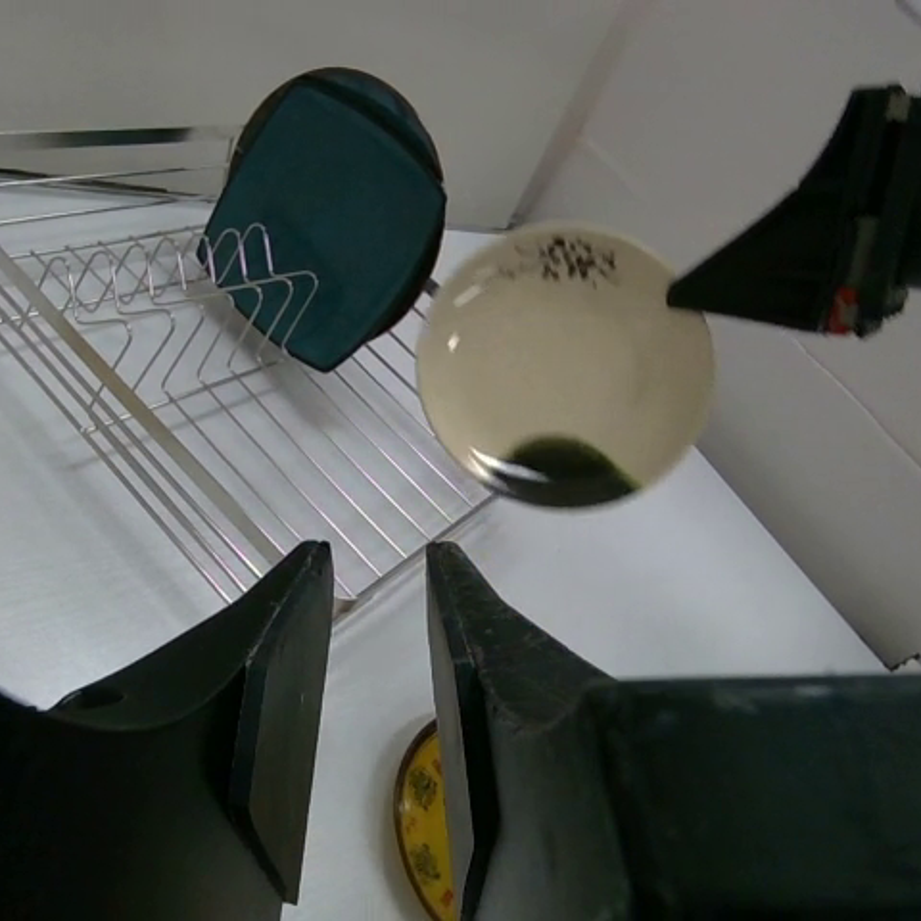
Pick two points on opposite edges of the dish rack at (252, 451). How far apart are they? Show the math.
True size ≈ 40.3 cm
Opposite edges: (41, 132), (413, 559)
Apparent size = √((413 − 41)² + (559 − 132)²) = 566 px
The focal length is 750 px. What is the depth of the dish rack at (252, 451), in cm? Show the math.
Distance from the camera = focal length × true size / apparent size = 750 × 40.3 / 566 = 53.4 cm
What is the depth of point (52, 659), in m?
0.40
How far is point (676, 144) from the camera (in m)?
0.88
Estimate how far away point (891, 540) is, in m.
0.77
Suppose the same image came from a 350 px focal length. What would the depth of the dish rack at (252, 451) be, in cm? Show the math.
Distance from the camera = focal length × true size / apparent size = 350 × 40.3 / 566 = 24.9 cm
